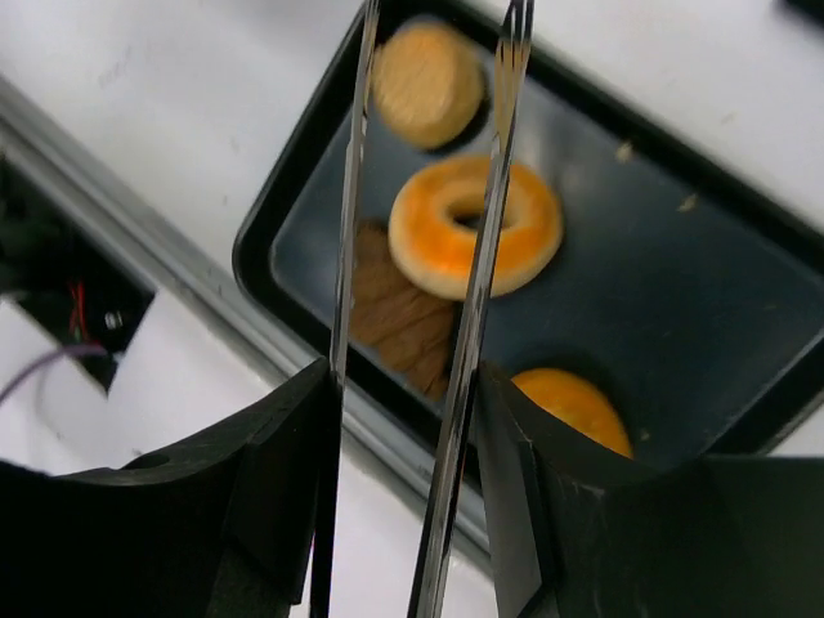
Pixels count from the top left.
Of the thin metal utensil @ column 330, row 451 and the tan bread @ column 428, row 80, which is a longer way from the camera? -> tan bread
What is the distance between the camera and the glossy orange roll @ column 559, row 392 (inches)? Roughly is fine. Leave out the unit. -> 12
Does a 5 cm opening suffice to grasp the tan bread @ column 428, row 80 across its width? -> No.
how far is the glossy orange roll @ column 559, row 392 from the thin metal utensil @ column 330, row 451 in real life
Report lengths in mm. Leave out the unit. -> 189
